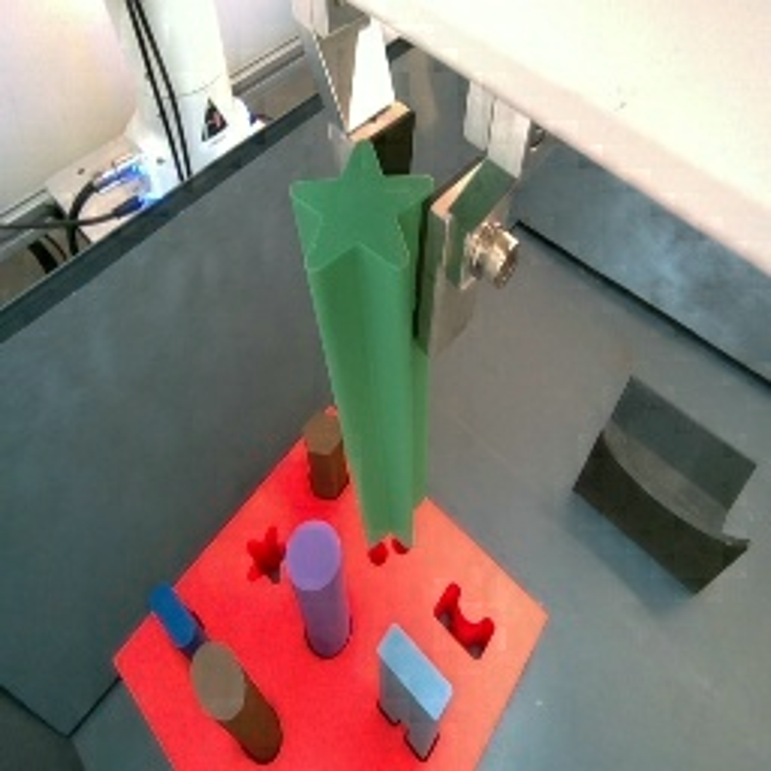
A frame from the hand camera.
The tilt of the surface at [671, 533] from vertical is 0°.
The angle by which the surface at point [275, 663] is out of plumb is 90°.
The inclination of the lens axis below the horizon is 52°.
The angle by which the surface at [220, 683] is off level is 1°.
